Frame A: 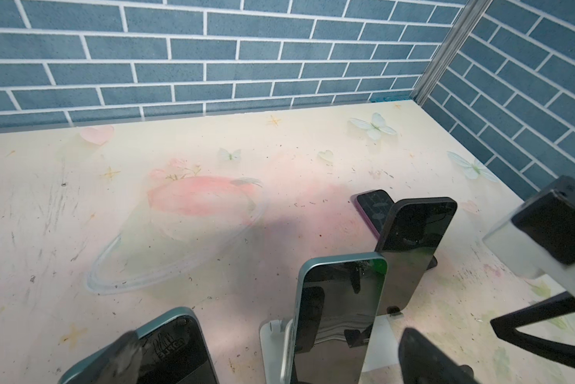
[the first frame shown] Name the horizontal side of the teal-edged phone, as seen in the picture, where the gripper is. Right
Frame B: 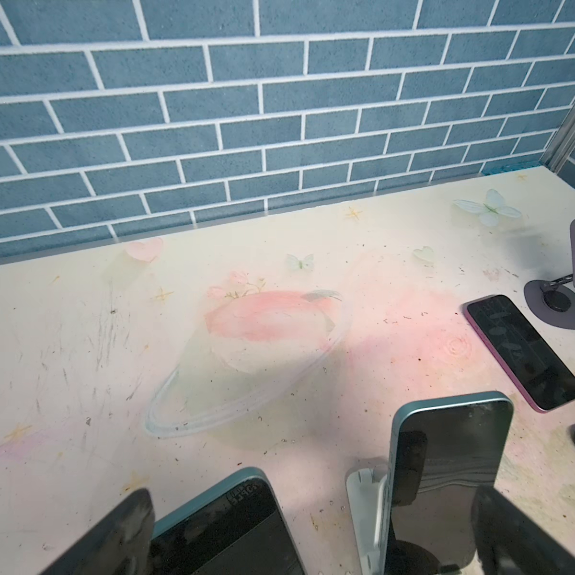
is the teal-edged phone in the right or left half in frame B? Right
